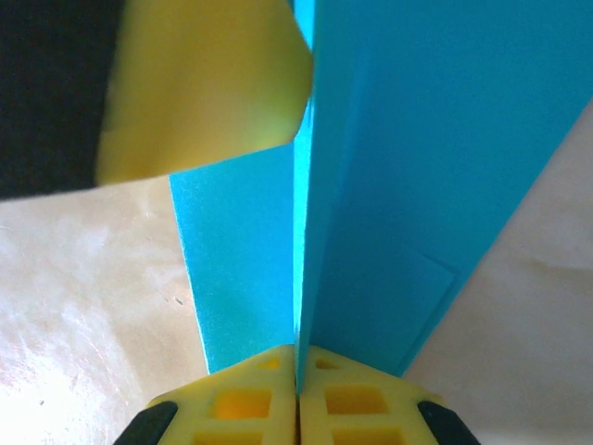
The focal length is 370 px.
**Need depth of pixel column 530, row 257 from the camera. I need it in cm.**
Approx. 7.9 cm.

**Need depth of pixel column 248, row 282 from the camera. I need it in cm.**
Approx. 9.5 cm.

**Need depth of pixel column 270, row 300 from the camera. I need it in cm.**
Approx. 9.4 cm.

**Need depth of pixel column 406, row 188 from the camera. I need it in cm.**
Approx. 8.3 cm.

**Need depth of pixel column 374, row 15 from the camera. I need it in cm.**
Approx. 8.0 cm.

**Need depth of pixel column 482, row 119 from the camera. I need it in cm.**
Approx. 7.8 cm.

